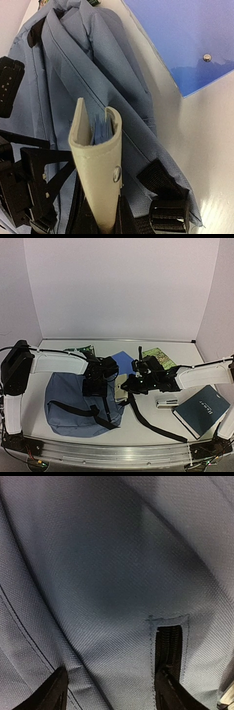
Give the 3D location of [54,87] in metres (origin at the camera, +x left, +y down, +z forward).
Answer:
(0.087, -0.042, 0.223)

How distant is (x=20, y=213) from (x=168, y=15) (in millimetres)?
258

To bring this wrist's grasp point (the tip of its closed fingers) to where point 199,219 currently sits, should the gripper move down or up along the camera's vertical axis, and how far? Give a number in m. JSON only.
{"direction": "down", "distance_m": 0.048}

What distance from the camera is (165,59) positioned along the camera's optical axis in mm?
168

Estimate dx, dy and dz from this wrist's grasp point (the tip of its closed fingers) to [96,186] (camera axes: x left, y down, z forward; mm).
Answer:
(8, -25, -34)

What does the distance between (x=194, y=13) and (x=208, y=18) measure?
0.018m

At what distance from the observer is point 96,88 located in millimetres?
161

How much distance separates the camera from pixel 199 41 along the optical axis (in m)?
0.145

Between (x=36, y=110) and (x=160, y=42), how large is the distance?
20.3 cm

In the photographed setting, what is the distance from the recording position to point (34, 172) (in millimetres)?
121

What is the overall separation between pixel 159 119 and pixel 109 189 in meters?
0.124

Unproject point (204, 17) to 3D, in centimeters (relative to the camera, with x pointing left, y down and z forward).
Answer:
(-9.6, -10.8, 14.3)

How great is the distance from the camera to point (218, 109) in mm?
141

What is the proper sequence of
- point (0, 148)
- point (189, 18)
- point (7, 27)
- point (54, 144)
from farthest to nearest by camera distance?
point (7, 27) → point (54, 144) → point (189, 18) → point (0, 148)

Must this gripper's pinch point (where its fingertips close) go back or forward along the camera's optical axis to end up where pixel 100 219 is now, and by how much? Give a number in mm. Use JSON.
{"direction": "back", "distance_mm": 30}

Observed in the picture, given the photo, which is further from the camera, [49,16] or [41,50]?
[41,50]

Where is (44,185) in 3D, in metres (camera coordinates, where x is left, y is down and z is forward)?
(0.065, 0.062, 0.132)

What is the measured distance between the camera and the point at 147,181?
0.445 ft

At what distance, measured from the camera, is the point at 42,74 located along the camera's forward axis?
238 mm

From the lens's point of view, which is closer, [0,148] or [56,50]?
[0,148]

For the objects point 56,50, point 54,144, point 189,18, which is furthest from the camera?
point 54,144

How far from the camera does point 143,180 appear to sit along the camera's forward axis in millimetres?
137

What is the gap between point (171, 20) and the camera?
0.168m

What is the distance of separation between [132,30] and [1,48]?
0.533m

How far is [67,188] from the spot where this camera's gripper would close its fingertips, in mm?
130

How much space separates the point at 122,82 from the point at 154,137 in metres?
0.062

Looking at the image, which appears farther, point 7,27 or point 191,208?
point 7,27
